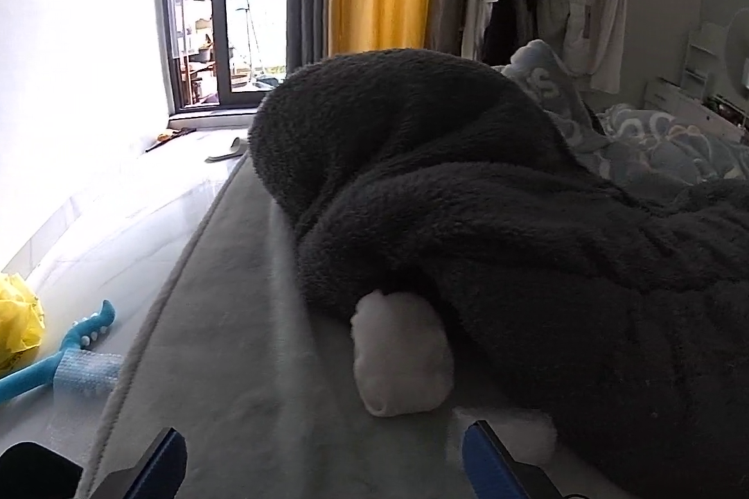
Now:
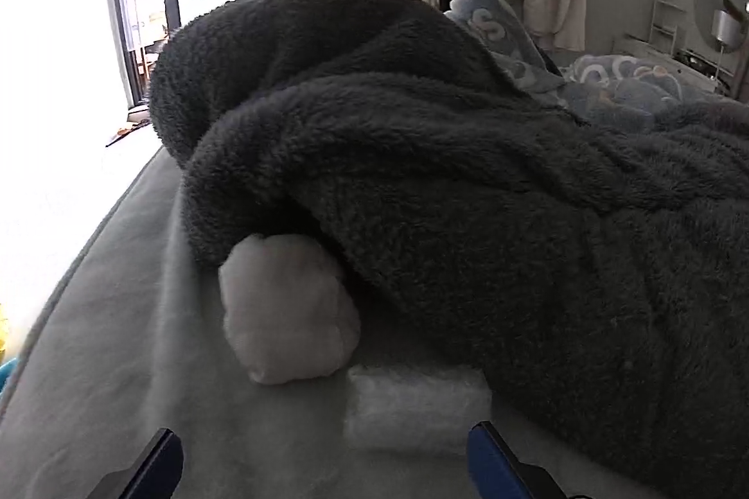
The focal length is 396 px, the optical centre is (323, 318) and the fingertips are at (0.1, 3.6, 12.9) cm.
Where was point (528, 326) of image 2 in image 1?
[586, 383]
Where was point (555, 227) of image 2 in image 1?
[610, 306]
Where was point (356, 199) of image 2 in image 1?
[480, 280]
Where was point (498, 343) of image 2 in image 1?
[564, 394]
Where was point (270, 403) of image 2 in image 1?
[384, 432]
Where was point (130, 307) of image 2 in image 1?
[244, 338]
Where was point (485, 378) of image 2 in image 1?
[552, 421]
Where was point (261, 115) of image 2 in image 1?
[407, 196]
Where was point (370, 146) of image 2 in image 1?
[495, 239]
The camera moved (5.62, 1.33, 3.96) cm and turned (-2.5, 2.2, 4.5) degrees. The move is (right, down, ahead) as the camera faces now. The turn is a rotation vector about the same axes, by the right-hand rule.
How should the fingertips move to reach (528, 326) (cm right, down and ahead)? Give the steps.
Same point in image 1: (586, 383)
Lens distortion: too large to triangulate
Depth ≈ 14.5 cm
Right of the camera ≈ 8.3 cm
Down from the camera ≈ 0.3 cm
From the fingertips = (right, down, depth) - fingertips = (8.3, 0.3, 14.5) - (0.1, 3.6, 12.9) = (8.2, -3.3, 1.6) cm
Is that point where the fingertips would close? no
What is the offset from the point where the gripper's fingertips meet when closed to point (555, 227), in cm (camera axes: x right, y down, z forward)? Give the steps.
Same point in image 1: (610, 306)
Lens distortion: too large to triangulate
Depth ≈ 14.8 cm
Right of the camera ≈ 10.1 cm
Down from the camera ≈ -4.0 cm
From the fingertips = (right, down, depth) - fingertips = (10.1, -4.0, 14.8) - (0.1, 3.6, 12.9) = (10.0, -7.6, 1.9) cm
Is that point where the fingertips would close? no
